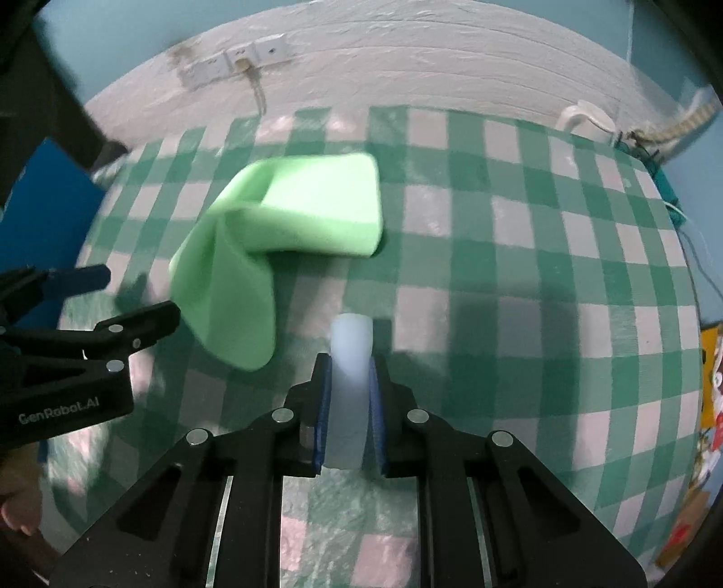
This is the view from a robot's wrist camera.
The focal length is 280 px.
- Tell me whether point (531, 282) is closer to the camera than point (370, 137).
a) Yes
b) No
- a)
- Out of point (201, 369) and point (214, 129), which is closer in?
a) point (201, 369)
b) point (214, 129)
- a)
- In this picture, how far from the camera is point (209, 396)?
a) 245 millimeters
b) 423 millimeters
c) 141 millimeters
d) 732 millimeters
- c)
- In terms of distance to the camera, which is greater: point (545, 228) or point (138, 149)?
a) point (545, 228)
b) point (138, 149)
- b)
- Please determine how far apart point (545, 228) and point (214, 129) are.
a) 1001 millimeters
b) 279 millimeters
c) 654 millimeters
d) 427 millimeters
- b)
- how far is point (370, 137) from point (209, 396) in real life
a) 122 millimeters
b) 202 millimeters
- b)
